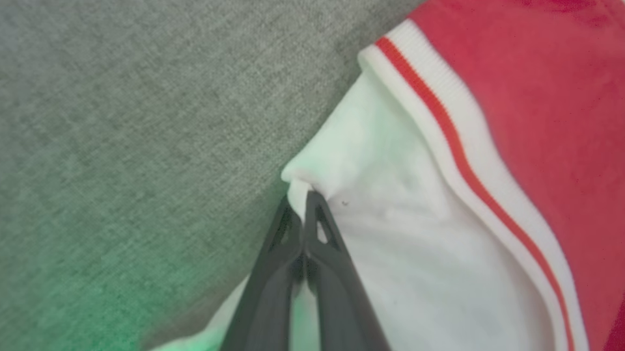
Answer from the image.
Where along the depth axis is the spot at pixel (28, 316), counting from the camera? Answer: 0.090 metres
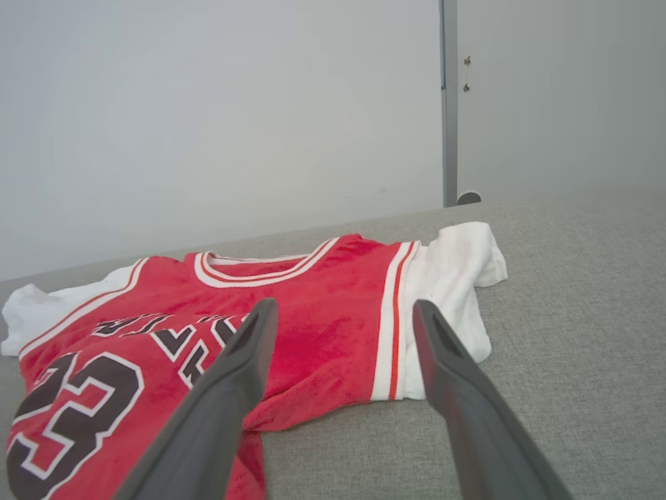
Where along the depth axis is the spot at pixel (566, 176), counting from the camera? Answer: 0.573 metres
